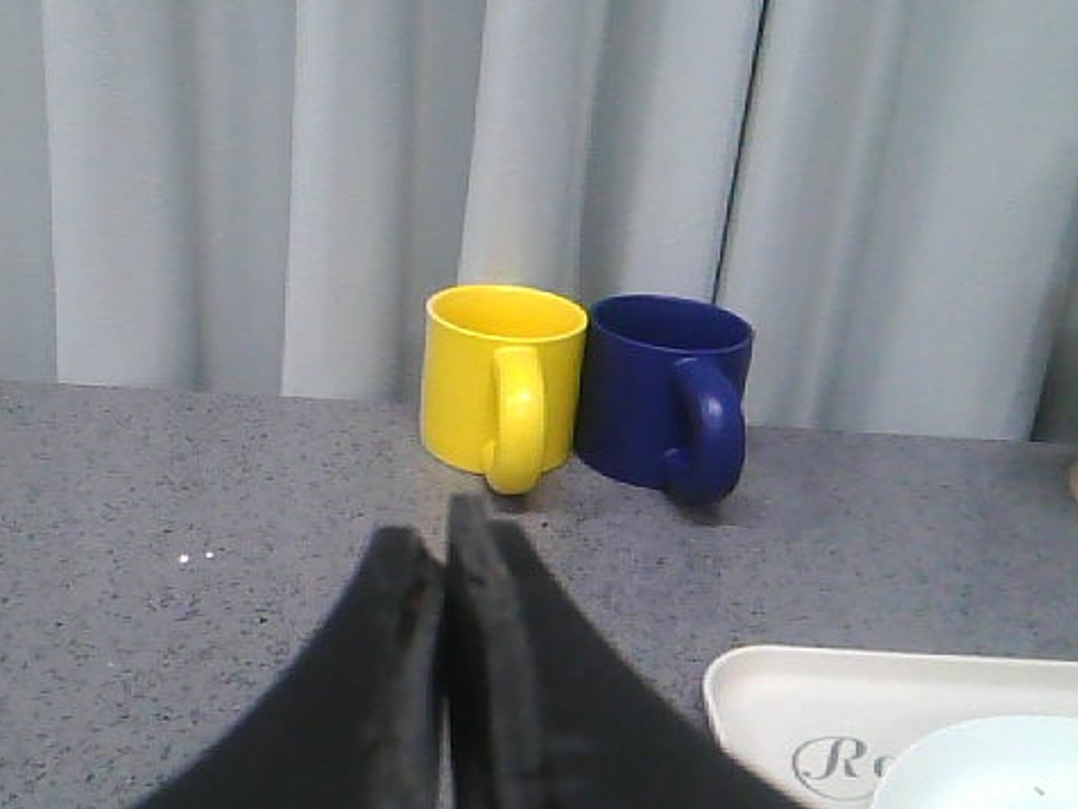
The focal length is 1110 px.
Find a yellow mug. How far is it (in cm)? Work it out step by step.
Location: (501, 343)
Edge pixels: (424, 384), (576, 393)
Apparent span = √((576 - 424)² + (393 - 384)²) = 152 px
Real span ≈ 8.3 cm
Depth = focal length · real span / apparent span = 1110 · 8.3 / 152 = 60.6 cm
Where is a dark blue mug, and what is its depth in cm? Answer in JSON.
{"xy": [669, 359], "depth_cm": 56.9}
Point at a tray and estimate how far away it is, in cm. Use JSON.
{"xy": [818, 721], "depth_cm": 42.7}
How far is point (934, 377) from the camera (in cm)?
67.8
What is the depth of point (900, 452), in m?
0.67
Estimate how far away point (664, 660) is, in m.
0.46
